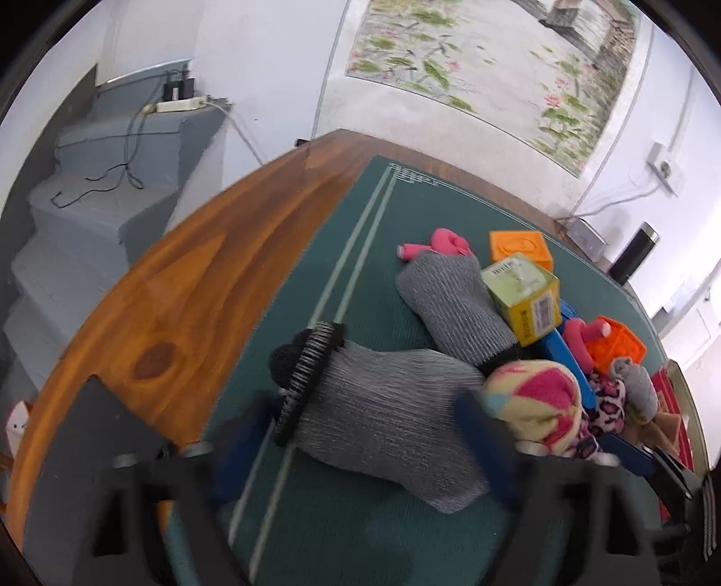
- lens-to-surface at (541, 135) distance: 46.5 centimetres.
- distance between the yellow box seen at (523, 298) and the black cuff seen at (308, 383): 14.2 centimetres.
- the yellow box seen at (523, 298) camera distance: 15.7 centimetres.
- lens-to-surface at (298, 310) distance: 17.9 centimetres.
